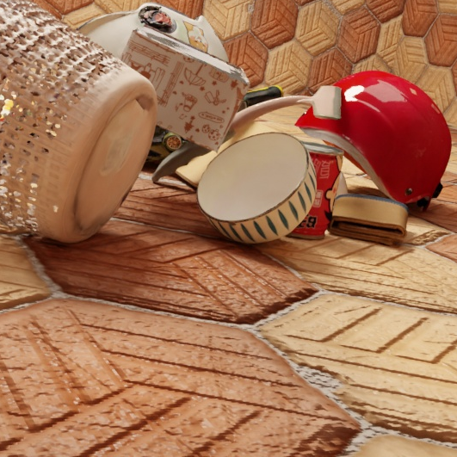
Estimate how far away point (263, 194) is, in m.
0.73
